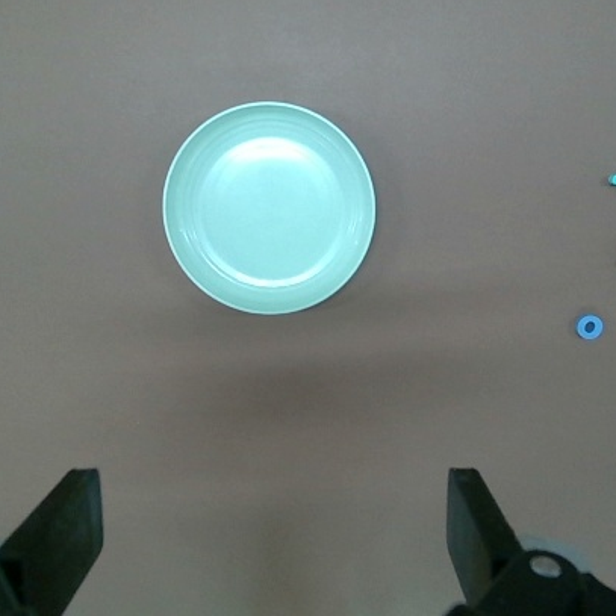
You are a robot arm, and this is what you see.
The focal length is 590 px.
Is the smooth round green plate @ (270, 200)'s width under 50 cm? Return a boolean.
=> true
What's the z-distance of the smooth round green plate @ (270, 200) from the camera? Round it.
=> about 0.57 m
